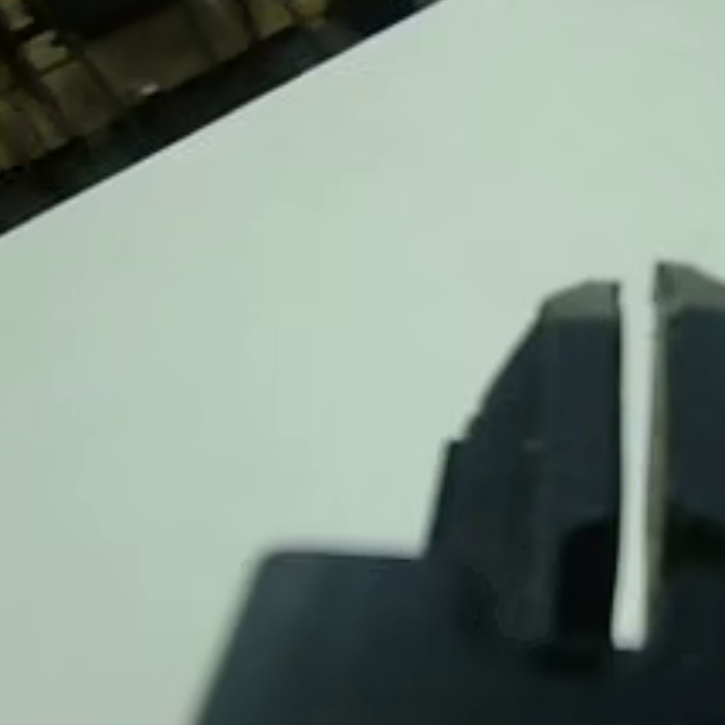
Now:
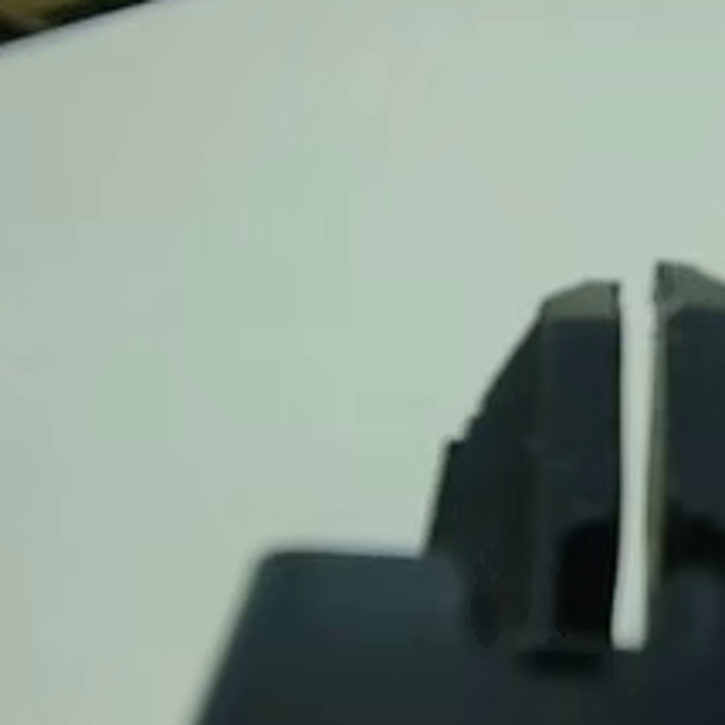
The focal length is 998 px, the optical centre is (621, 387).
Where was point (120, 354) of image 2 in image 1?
out of view
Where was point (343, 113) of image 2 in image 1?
[34, 398]
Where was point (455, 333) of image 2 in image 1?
[192, 580]
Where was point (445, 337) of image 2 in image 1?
[182, 586]
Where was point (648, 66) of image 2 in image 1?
[319, 284]
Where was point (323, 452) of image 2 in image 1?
out of view
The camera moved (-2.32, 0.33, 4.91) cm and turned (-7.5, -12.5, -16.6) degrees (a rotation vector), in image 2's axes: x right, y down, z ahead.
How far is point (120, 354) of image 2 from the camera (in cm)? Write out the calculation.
Same point in image 1: out of view, so can't triangulate
Estimated depth ≈ 35.6 cm
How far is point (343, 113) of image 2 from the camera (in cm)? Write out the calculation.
Same point in image 1: (34, 398)
Lens distortion: small
Corrected for the turn = (34, 398) rotated by (7.5, 12.5, 16.6) degrees = (325, 147)
Parallax in y = 147 - 113 = 34 px
Pixels from centre = 147 - 387 = -240 px
Depth = (focal length · move down - pixels from centre · move ahead) / parallax = (998 · 0.33 - (-240) · 4.91) / 34 = (329.34 - (-1178.4)) / 34 = 1507.74 / 34 = 44.3 cm
